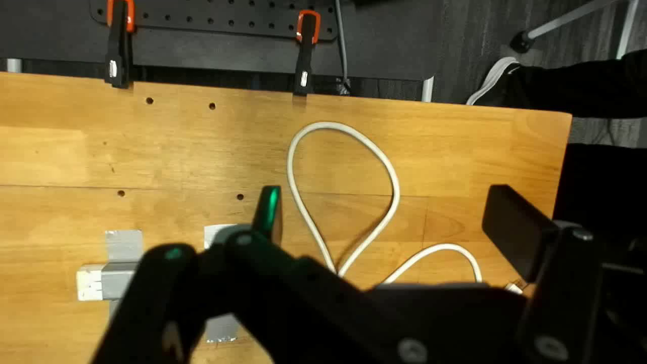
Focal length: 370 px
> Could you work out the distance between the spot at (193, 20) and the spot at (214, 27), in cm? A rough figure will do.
3 centimeters
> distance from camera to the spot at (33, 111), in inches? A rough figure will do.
Its depth is about 19 inches.
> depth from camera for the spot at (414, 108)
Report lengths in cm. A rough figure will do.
It's roughly 55 centimeters from the lens.
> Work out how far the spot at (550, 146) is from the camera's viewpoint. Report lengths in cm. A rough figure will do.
I'd estimate 60 centimeters.
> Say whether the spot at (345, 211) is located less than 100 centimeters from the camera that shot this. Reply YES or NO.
YES.
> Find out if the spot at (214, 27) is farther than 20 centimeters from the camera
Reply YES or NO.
YES.
